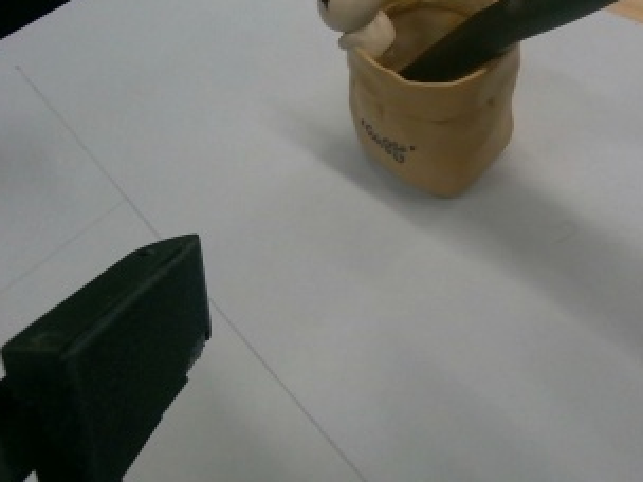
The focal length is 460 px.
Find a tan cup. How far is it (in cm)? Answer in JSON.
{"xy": [434, 127], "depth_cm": 19.5}
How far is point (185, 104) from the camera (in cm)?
31.0
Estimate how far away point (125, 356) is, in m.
0.07
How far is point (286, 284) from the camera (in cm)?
22.9
